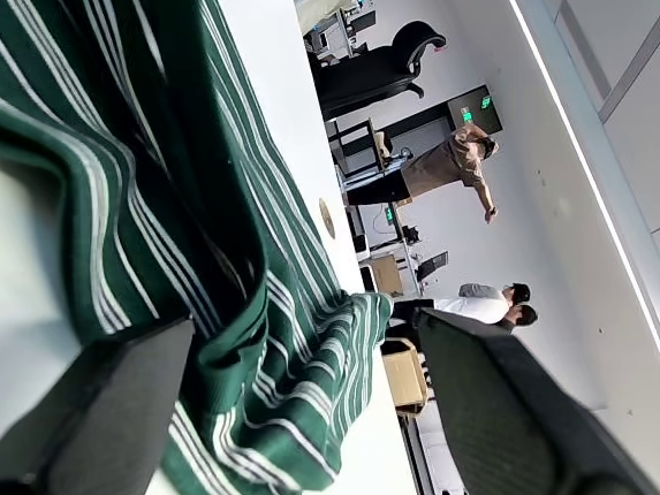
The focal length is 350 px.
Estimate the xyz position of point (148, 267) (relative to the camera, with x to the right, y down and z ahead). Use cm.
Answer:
(-6.5, 0.7, 12.2)

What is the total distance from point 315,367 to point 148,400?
0.132 meters

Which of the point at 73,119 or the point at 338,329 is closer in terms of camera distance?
the point at 73,119

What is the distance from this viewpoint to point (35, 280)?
0.329ft

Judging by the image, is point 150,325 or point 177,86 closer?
point 150,325

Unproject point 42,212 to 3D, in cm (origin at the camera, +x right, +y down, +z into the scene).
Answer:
(-9.1, -1.1, 10.8)

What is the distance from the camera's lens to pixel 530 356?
6.4 centimetres

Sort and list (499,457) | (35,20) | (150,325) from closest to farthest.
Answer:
(499,457) → (150,325) → (35,20)

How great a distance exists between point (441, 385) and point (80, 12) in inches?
7.00

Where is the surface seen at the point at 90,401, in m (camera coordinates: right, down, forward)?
(-0.043, 0.027, 0.059)

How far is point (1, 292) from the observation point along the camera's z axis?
9.2 cm

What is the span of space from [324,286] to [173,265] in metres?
0.209

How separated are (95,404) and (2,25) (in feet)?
0.408

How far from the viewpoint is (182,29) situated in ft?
0.449

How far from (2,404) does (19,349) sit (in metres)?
0.015

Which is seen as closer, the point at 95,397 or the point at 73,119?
the point at 95,397

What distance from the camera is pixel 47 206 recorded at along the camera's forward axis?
0.110 m

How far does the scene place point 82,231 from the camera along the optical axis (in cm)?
10.7

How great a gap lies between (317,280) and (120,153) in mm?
208

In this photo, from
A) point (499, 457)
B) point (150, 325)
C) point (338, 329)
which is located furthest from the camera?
point (338, 329)

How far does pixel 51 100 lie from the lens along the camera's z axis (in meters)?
0.119

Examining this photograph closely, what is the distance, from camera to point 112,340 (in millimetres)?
74

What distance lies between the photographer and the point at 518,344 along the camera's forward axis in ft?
0.219
